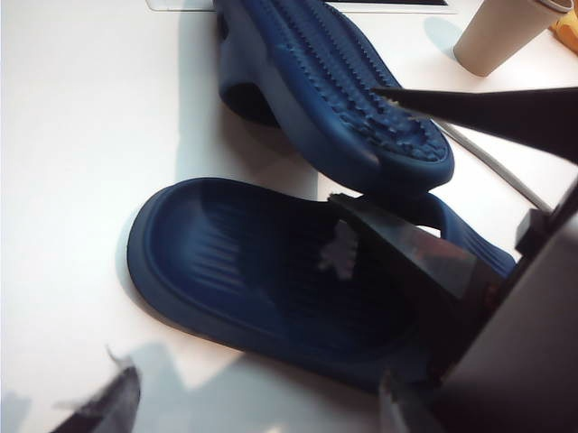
Moving straight along its axis, the tool tip reaches the level of the slipper at (257, 270) after 12.1cm.
